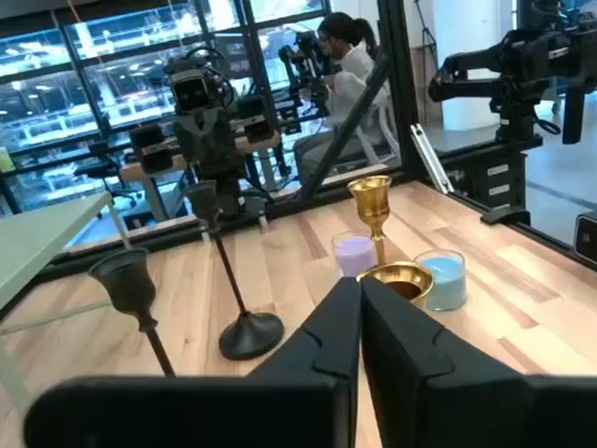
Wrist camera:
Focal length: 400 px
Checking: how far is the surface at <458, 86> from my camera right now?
From the lens, the surface at <458, 86> is about 83.8 cm away.
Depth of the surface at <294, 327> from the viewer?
The range from the camera to the surface at <294, 327> is 42.9 cm.
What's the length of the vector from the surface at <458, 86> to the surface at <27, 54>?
Going straight from the surface at <458, 86> to the surface at <27, 54> covers 436.9 cm.
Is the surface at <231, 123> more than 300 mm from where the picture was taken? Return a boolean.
True
